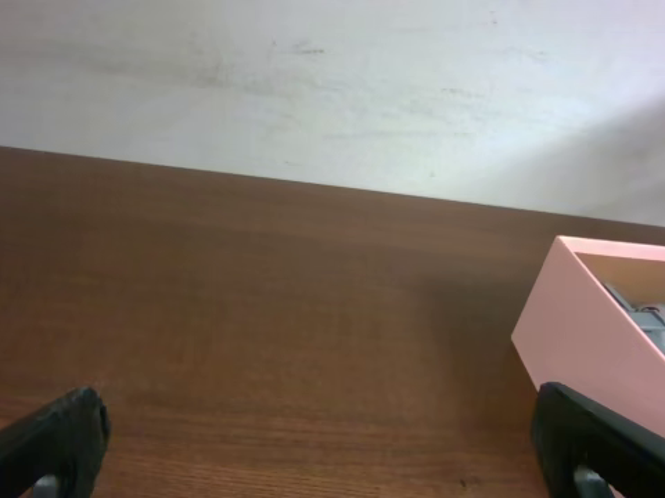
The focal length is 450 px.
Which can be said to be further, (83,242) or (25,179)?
(25,179)

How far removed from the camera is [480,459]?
0.282 m

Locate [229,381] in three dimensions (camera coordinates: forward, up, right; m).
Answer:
(0.311, -0.092, -0.072)

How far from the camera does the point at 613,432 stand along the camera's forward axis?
0.235 ft

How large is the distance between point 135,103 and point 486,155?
0.469 meters

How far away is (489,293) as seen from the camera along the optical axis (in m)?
0.444

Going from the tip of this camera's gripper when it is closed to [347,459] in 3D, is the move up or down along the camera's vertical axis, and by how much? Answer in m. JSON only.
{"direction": "down", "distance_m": 0.093}

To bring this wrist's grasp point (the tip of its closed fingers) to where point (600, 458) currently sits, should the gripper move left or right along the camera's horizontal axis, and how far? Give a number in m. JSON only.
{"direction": "right", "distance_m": 0.047}

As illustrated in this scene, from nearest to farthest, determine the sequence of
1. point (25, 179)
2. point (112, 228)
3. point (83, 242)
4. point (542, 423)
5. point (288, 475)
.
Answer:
point (542, 423)
point (288, 475)
point (83, 242)
point (112, 228)
point (25, 179)

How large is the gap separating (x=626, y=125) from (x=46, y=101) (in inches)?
29.75

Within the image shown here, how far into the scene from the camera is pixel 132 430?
0.878 feet

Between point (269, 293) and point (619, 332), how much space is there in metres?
0.263

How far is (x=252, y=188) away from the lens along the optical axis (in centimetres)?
59.2

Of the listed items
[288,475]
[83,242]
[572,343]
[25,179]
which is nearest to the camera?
[288,475]

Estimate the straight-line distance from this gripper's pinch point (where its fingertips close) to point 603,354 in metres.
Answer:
0.252

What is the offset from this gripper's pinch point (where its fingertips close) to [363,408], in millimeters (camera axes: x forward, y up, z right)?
(209, -74, 23)

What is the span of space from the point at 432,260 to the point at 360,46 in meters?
0.273

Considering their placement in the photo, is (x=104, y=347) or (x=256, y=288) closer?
(x=104, y=347)

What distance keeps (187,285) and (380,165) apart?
327mm

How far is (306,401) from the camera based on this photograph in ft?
0.997

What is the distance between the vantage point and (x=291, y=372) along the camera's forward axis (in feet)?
1.065

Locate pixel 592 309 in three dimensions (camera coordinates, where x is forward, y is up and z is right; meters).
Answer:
(0.295, -0.039, 0.169)

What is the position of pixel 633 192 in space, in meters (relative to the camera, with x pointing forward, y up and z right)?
(0.623, 0.077, 0.416)

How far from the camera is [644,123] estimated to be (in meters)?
0.578

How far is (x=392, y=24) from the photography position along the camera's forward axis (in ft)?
1.733

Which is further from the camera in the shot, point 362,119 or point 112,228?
point 362,119

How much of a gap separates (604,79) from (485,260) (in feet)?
0.919
